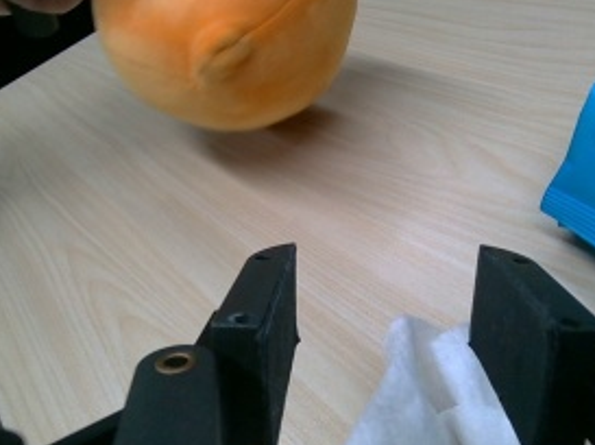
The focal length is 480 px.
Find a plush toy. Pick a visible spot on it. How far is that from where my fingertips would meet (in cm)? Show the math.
Where the fingertips would meet: at (376, 274), depth ≈ 11.2 cm
Plush toy: at (225, 53), depth ≈ 21.2 cm
Ahead = object depth − fingertip depth = 21.2 − 11.2 = 10.0 cm
Right of the fingertips ≈ -6.0 cm
Down from the fingertips ≈ -9.3 cm
Distance = √(ahead² + right² + down²) = √(10.0² + (-6.0)² + (-9.3)²) = 14.9 cm
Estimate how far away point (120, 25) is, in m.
0.232
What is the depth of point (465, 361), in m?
0.154
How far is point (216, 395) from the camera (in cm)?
6.0
